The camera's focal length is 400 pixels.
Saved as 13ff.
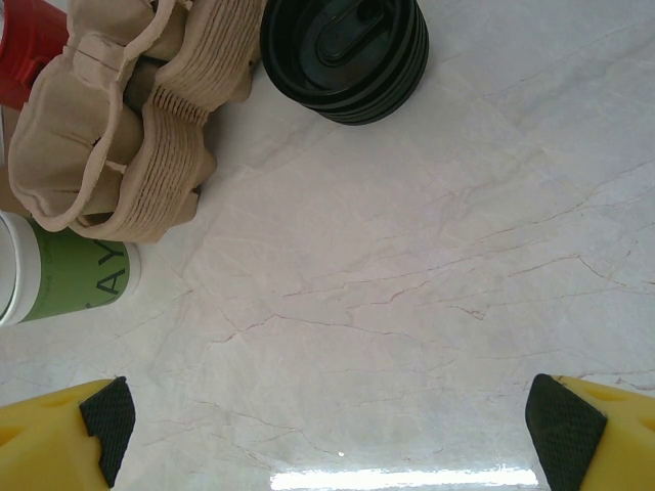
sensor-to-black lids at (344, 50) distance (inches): 9.2
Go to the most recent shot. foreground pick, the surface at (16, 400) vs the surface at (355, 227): surface at (355, 227)
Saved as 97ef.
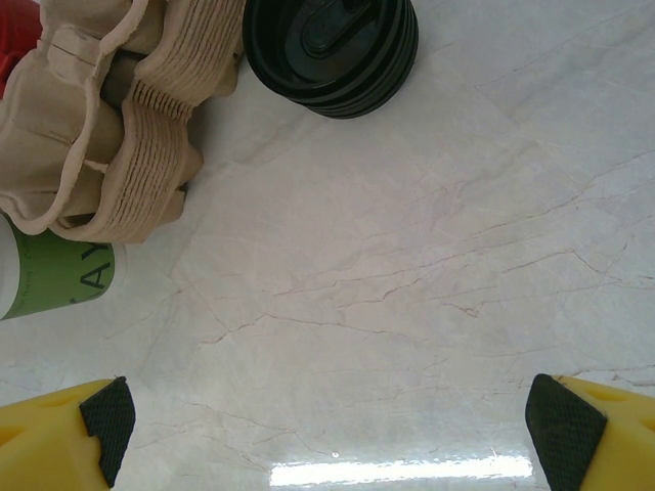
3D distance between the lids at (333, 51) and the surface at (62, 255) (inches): 9.5
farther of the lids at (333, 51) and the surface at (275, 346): surface at (275, 346)
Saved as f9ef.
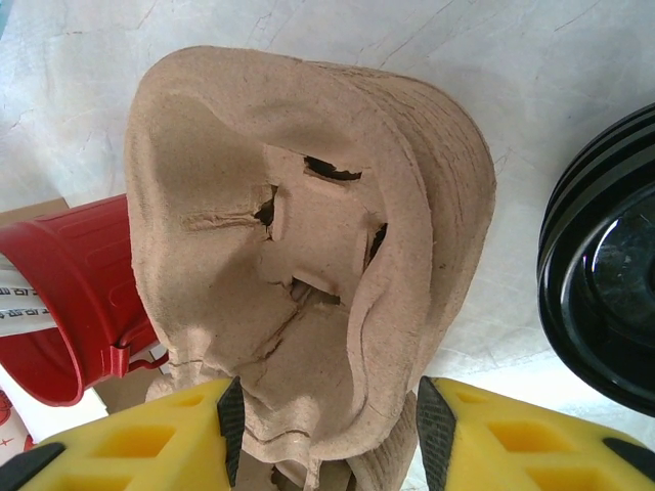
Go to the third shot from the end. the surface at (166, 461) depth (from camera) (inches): 13.4
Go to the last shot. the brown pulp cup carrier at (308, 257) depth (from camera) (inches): 5.9
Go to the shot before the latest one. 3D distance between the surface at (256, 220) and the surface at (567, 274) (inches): 8.1
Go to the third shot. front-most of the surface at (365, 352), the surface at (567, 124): surface at (365, 352)
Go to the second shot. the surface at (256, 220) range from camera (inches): 11.9
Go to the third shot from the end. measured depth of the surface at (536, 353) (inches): 9.2
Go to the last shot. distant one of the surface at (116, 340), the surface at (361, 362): surface at (116, 340)
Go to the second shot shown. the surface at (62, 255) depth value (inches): 11.6
